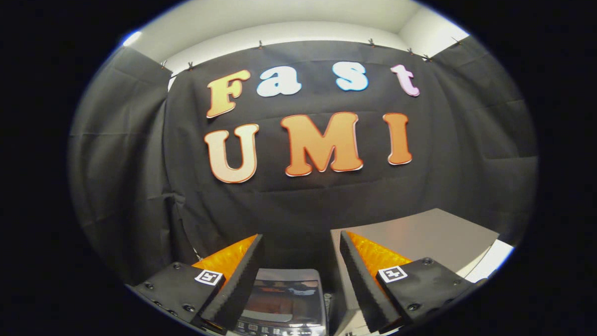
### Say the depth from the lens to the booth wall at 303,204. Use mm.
726 millimetres or so.

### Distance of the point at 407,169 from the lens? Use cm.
I'd say 69.3 centimetres.

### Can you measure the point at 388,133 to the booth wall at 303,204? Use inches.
Looks like 22.6 inches.

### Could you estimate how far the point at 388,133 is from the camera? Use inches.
The camera is 27.6 inches from the point at 388,133.

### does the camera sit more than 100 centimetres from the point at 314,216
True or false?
false

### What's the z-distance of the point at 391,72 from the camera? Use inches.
Roughly 27.6 inches.

